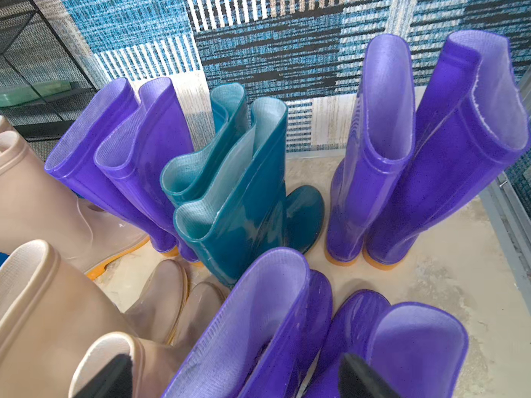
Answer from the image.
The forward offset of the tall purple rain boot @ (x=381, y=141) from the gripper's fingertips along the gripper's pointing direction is 167mm.
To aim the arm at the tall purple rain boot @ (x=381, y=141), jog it 123mm right and 50mm up.
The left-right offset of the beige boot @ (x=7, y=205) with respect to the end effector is 332mm left.
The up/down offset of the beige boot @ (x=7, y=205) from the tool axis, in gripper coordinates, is 52mm down.
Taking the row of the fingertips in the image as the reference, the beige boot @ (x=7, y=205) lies above it.
